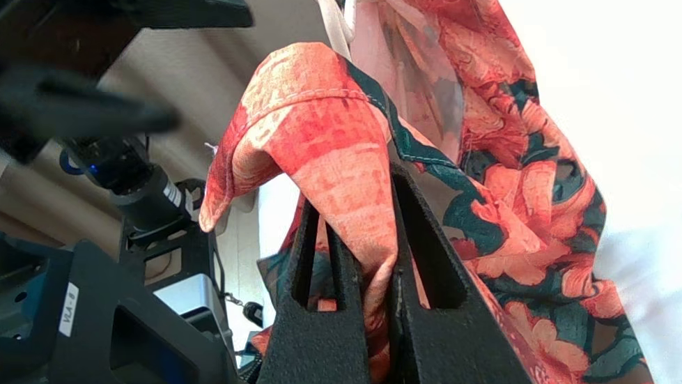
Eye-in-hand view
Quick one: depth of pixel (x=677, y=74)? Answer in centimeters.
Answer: ~42.9 centimeters
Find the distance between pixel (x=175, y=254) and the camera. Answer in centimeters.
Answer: ~66.1 centimeters
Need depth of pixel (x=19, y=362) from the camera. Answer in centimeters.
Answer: ~26.5 centimeters
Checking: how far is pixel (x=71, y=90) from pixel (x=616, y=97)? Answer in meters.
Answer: ~0.477 meters
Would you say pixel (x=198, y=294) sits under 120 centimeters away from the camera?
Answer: yes
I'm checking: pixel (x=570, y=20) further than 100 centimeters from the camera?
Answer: no
